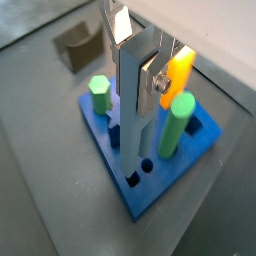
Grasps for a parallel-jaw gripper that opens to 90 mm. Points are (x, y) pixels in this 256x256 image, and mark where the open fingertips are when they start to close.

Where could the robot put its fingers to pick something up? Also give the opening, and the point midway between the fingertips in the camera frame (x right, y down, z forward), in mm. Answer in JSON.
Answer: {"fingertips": [[161, 111], [192, 129]], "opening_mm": 52, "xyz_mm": [82, -10, 249]}

